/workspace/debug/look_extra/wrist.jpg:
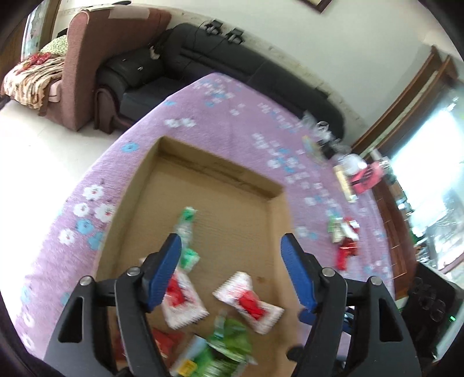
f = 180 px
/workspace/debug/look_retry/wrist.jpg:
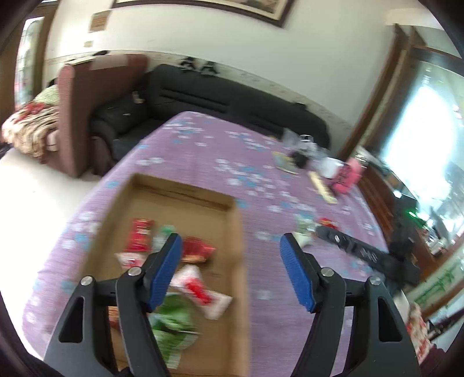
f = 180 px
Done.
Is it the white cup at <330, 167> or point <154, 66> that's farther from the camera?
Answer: Looks like point <154, 66>.
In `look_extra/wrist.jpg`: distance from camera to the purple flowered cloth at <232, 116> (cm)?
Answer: Estimated at 39.0 cm.
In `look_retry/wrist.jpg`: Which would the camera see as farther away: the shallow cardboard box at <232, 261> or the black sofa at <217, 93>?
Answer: That's the black sofa.
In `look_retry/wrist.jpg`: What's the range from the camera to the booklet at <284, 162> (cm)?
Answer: It's roughly 59.3 cm from the lens.
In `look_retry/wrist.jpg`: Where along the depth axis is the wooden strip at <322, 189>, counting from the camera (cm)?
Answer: Approximately 53.6 cm.
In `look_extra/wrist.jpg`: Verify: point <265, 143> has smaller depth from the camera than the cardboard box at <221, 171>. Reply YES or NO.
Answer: NO
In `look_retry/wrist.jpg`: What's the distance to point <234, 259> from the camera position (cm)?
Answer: 25.3 cm from the camera.
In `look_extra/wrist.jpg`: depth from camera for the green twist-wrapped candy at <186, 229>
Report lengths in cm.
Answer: 17.3 cm from the camera.
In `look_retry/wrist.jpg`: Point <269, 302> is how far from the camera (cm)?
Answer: It's 22.8 cm away.
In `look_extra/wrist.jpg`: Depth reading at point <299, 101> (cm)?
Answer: Roughly 126.3 cm.
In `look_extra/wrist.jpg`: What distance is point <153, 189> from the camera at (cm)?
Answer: Roughly 19.6 cm from the viewpoint.
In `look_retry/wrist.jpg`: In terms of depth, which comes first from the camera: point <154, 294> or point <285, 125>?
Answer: That would be point <154, 294>.
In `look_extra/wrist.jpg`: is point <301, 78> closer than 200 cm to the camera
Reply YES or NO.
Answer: YES
